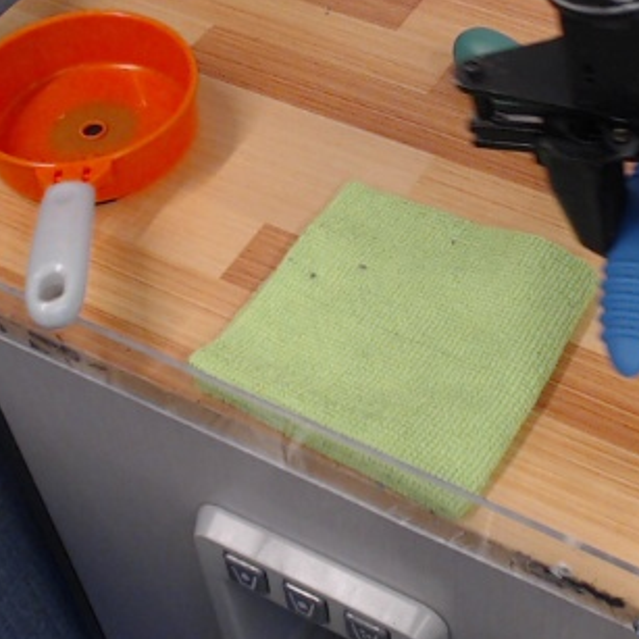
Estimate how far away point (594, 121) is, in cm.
36.3
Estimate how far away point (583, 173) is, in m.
0.359
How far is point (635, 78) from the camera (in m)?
0.328
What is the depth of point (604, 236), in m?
0.384
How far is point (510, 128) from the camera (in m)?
0.369
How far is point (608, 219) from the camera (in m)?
0.387
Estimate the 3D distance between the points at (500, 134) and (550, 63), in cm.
2.8
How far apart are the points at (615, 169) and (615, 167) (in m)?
0.001
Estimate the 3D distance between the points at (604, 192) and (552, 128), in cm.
3.1
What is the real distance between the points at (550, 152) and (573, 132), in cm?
0.9
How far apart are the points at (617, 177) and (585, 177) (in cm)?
3.4
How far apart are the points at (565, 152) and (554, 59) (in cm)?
2.7
